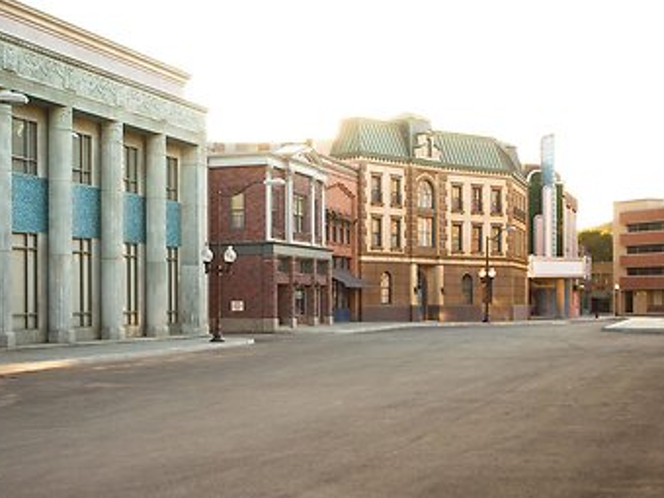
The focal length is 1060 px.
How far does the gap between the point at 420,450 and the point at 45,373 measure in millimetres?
15728

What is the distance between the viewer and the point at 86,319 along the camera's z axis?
40.6 m

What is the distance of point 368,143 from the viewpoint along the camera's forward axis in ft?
256

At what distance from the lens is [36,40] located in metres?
37.6

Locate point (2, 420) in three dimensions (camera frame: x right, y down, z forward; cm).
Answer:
(-492, 257, 1560)

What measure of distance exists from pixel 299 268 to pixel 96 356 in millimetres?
30043

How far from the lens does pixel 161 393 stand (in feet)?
65.2

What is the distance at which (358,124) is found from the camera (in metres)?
78.9

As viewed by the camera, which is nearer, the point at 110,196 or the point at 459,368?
the point at 459,368

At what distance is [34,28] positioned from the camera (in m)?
37.4

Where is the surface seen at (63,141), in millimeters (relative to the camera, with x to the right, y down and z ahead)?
(-9680, -3873, 37716)

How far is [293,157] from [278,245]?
518cm

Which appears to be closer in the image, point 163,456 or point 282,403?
point 163,456

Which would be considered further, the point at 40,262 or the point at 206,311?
the point at 206,311

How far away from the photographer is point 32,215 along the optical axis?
37.1m

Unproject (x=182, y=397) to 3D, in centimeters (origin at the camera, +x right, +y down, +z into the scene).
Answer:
(-270, 268, 1899)

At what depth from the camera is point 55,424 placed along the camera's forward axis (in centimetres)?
1504

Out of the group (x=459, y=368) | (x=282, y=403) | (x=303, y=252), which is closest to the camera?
(x=282, y=403)

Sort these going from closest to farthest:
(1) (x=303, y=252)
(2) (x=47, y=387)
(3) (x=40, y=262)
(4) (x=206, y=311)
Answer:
(2) (x=47, y=387)
(3) (x=40, y=262)
(4) (x=206, y=311)
(1) (x=303, y=252)

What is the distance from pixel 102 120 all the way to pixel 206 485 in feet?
107

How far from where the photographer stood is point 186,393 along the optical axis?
1977 centimetres

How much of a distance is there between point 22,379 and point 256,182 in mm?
29274

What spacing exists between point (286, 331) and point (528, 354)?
81.2 feet
